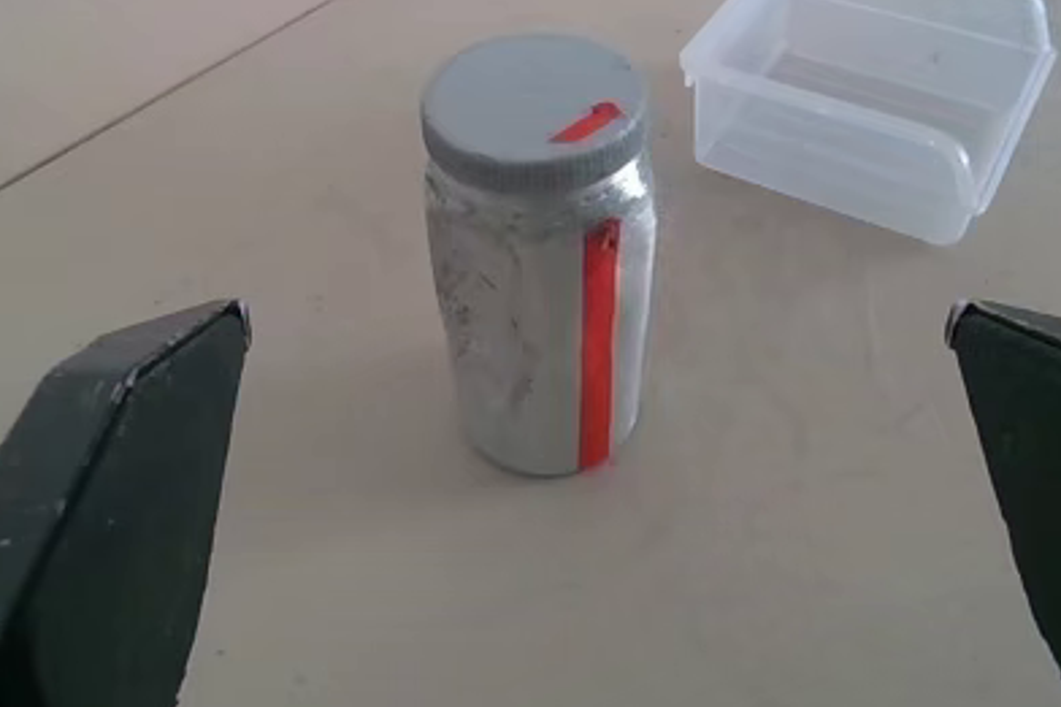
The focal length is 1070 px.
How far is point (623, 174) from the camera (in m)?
0.223
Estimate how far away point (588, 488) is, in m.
0.279
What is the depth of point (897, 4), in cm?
38.7
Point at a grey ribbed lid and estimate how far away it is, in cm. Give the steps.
Location: (515, 93)
Opposite edges: (423, 113), (645, 113)
Span in pixels = 645 − 423 = 222 px
Actual span ≈ 4.6 cm
Depth = focal length × actual span / span in pixels = 1070 × 4.6 / 222 = 22.2 cm
